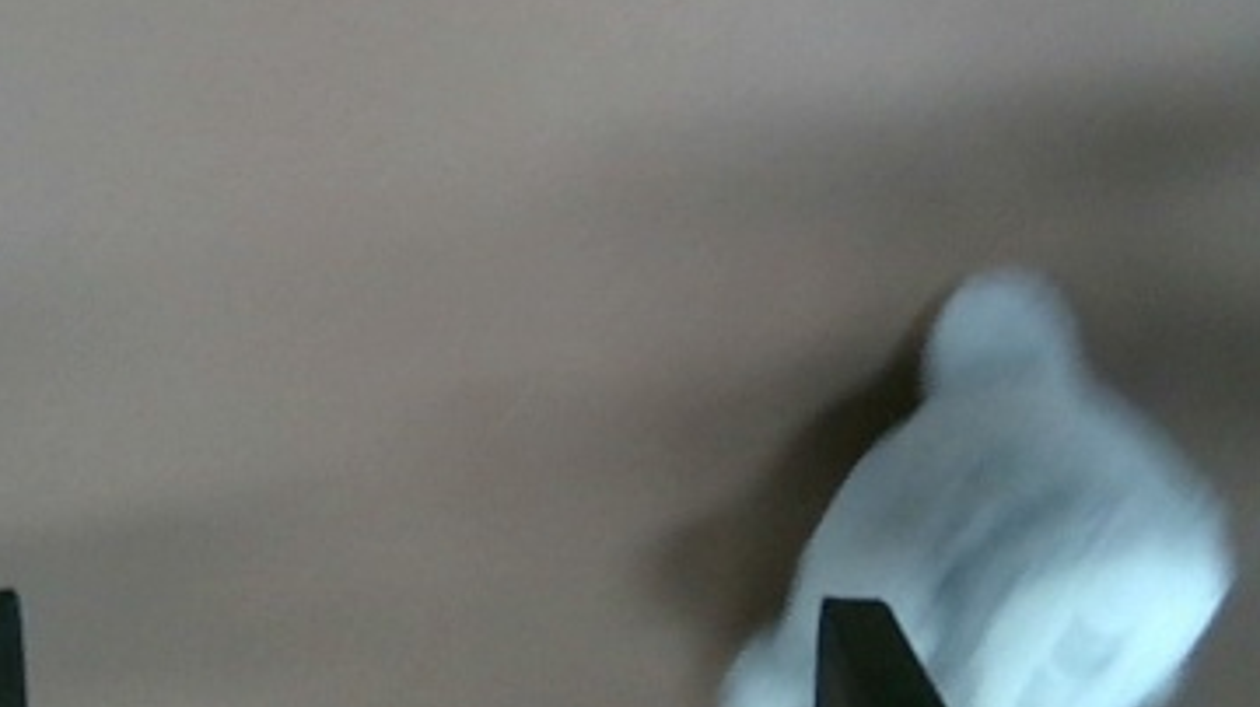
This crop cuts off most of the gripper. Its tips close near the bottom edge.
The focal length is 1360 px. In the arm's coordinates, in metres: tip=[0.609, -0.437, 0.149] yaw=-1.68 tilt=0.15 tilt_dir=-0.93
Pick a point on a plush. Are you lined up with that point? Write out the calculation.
Plush: at (1041, 540)
Where the gripper would land: (388, 441)
Gap right in the image ≈ 0.123 m
Gap up in the image ≈ -0.012 m
Image right, in the arm's axes = (cos(yaw), sin(yaw)) = (cos(-1.68), sin(-1.68)) = (-0.109, -0.994)
Image up, in the arm's axes = (-sin(yaw), cos(yaw)) = (0.994, -0.109)
Move = gap right × image right + gap up × image up = 0.123 × (-0.109, -0.994) + (-0.012) × (0.994, -0.109) = (-0.025, -0.121) m
Goal = tip + move = (0.609, -0.437) + (-0.025, -0.121) = (0.584, -0.558) m
Length of the move = √((-0.025)² + (-0.121)²) = 0.124 m
Lined up (within 0.02 m)? 0.124 ≥ 0.02, so no
